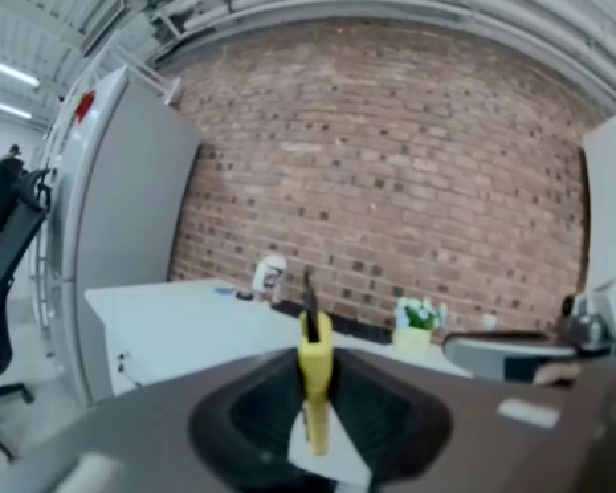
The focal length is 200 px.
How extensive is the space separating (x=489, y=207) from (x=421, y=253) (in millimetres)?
354

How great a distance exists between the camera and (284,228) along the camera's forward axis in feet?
2.79

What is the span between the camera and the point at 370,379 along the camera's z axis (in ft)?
0.22

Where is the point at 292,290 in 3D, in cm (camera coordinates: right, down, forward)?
(-6.7, 18.8, 82.7)

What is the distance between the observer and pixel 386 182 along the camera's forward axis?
2.451 feet

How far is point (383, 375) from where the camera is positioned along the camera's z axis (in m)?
0.07

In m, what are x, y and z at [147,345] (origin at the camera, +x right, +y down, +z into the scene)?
(-0.326, 0.198, 0.317)

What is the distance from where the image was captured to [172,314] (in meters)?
0.47

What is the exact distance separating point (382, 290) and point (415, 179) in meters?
0.46

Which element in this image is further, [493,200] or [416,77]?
[416,77]

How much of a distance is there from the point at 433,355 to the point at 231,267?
900 millimetres

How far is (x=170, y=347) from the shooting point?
33.6 cm

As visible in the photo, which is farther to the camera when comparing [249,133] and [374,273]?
[249,133]

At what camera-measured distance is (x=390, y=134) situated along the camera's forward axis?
0.75m

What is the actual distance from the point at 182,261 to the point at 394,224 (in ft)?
3.55

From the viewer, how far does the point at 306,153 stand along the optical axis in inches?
33.25

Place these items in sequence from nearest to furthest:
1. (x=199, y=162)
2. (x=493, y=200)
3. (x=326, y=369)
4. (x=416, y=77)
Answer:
1. (x=326, y=369)
2. (x=493, y=200)
3. (x=416, y=77)
4. (x=199, y=162)

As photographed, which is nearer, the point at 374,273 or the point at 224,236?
the point at 374,273

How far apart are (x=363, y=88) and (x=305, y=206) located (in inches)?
25.52

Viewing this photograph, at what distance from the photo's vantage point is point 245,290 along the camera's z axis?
33.06 inches

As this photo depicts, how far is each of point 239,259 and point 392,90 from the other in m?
1.07

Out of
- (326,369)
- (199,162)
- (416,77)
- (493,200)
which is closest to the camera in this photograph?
(326,369)

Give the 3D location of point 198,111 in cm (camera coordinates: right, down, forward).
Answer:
(-71.5, -87.6, 106.6)
